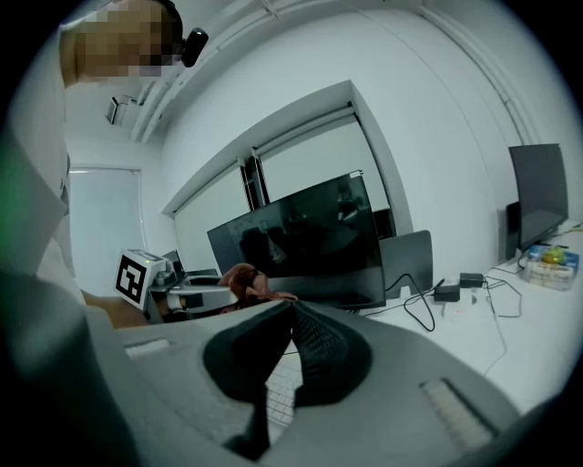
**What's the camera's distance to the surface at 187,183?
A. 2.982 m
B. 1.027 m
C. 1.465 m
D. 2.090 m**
B. 1.027 m

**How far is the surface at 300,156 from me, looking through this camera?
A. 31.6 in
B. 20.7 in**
A. 31.6 in

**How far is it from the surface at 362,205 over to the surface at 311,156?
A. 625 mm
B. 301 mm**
A. 625 mm

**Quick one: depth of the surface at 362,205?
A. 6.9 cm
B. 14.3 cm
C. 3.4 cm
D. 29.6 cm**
D. 29.6 cm

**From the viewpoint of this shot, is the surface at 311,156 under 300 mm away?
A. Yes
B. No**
B. No

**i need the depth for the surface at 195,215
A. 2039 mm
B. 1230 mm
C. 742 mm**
B. 1230 mm

